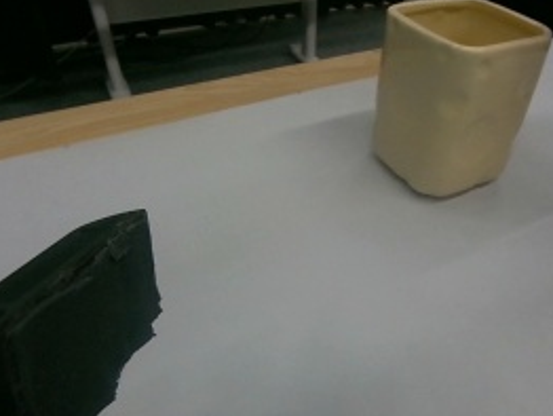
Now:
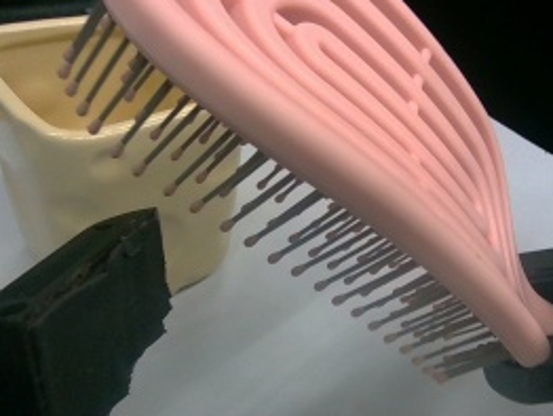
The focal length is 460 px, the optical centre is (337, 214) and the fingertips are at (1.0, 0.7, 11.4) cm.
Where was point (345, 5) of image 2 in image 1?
out of view
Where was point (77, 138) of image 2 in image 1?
[479, 49]
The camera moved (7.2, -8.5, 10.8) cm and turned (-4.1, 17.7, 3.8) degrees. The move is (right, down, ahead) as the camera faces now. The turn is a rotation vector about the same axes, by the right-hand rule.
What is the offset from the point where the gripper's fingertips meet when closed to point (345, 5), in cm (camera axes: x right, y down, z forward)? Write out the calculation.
In image 1: out of view, so can't triangulate
Estimated depth ≈ 10.0 cm
Right of the camera = (x − centre x) × depth / focal length = (345 − 337) × 10.0 / 460 = 0.2 cm
Down from the camera = (y − centre y) × depth / focal length = (5 − 214) × 10.0 / 460 = -4.5 cm
Offset = (right, down, depth) − fingertips = (0.2, -4.5, 10.0) − (1.0, 0.7, 11.4) = (-0.8, -5.2, -1.4) cm
Between the fingers? no
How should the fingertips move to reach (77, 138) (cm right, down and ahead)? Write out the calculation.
In image 1: (479, 49)
Lens distortion: small
With the camera's turn undone = (479, 49) rotated by (4.1, -17.7, -3.8) degrees = (323, 14)
Parallax in x = 323 − 77 = 246 px
Pixels from centre = 323 − 337 = -14 px
Depth = (focal length × move right − pixels from centre × move ahead) / parallax = (460 × 7.2 − (-14) × 10.8) / 246 = (3312 − (-151.2)) / 246 = 3463.2 / 246 = 14.1 cm
Right of the camera = (x − centre x) × depth / focal length = (77 − 337) × 14.1 / 460 = -8.0 cm
Down from the camera = (y − centre y) × depth / focal length = (138 − 214) × 14.1 / 460 = -2.3 cm
Offset = (right, down, depth) − fingertips = (-8.0, -2.3, 14.1) − (1.0, 0.7, 11.4) = (-9.0, -3.0, 2.7) cm
Between the fingers? no
